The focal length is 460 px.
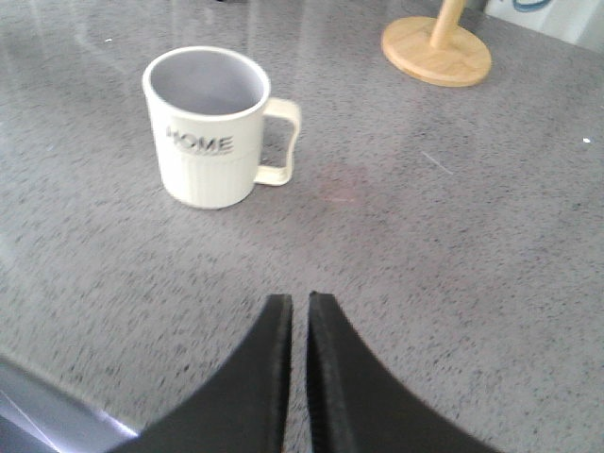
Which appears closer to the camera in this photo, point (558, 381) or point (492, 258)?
point (558, 381)

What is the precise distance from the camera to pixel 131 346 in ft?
0.931

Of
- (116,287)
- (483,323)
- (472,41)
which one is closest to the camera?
(116,287)

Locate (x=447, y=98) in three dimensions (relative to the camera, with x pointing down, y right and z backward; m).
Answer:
(-0.127, 0.162, -0.508)

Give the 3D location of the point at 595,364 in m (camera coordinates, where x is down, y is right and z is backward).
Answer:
(0.104, 0.206, -0.326)

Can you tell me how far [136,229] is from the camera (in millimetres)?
339

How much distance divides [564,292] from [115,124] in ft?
1.286

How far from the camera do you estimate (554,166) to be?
461 mm

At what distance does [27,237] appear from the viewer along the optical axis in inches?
12.69

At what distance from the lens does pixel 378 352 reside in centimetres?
30.4

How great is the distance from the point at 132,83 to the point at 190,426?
432 mm

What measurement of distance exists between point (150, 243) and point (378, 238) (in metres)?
0.173

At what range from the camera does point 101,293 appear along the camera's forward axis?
30.4 cm

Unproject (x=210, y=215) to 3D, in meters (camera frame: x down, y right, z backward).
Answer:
(0.000, -0.068, -0.358)

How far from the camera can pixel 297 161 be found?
1.351ft

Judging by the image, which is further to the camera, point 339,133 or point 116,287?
point 339,133

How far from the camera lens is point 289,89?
0.478 meters

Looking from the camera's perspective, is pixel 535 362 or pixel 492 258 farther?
pixel 492 258

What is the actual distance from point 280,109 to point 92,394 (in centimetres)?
21.1

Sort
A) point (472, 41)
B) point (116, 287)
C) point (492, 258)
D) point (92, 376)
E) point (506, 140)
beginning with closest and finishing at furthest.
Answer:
point (92, 376), point (116, 287), point (492, 258), point (506, 140), point (472, 41)

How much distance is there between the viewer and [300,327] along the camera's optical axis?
11.0 centimetres

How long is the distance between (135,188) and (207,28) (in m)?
0.244

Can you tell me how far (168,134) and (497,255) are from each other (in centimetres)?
27.0
